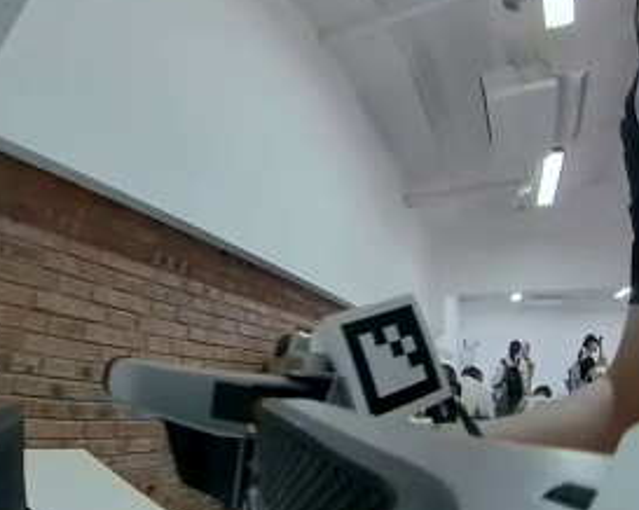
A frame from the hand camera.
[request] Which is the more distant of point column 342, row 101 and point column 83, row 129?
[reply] point column 342, row 101
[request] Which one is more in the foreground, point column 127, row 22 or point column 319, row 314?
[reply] point column 127, row 22
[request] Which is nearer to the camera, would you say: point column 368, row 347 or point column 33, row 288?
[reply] point column 368, row 347
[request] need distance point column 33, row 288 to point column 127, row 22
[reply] roughly 0.788 metres
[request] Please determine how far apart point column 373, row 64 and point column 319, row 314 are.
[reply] roughly 1.659 metres
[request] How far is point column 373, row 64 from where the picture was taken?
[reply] roughly 2.361 metres
